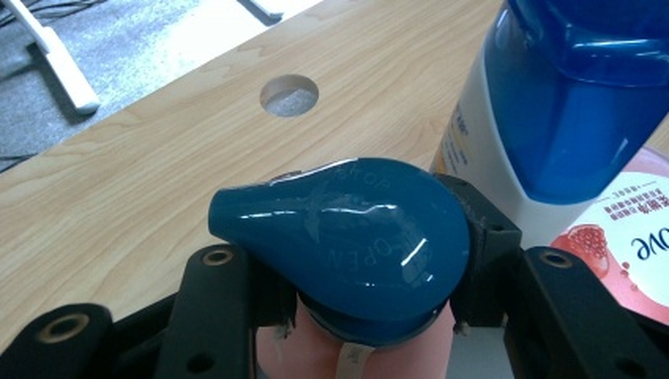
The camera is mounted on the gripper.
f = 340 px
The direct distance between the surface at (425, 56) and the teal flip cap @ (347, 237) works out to 11.1 inches.
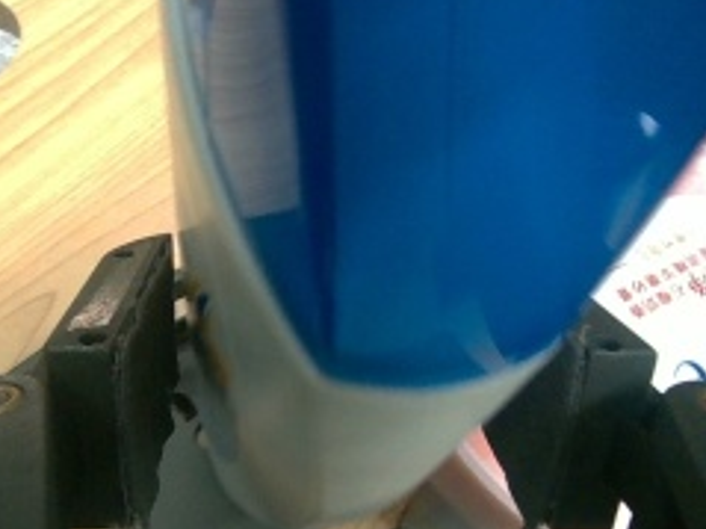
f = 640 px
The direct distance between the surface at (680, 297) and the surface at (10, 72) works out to 8.3 inches.
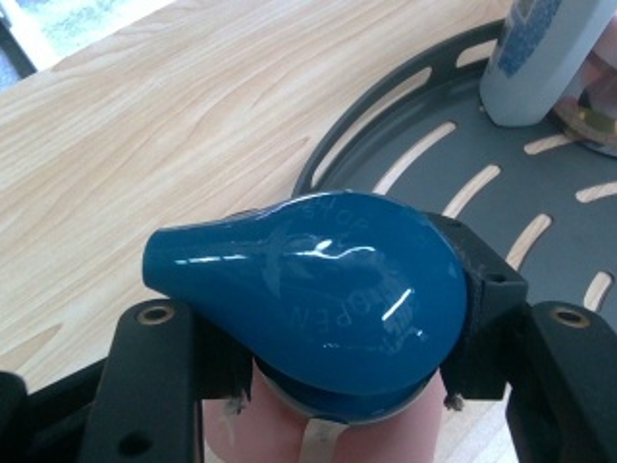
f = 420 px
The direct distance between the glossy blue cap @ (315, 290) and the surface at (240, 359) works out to 1.0 inches.
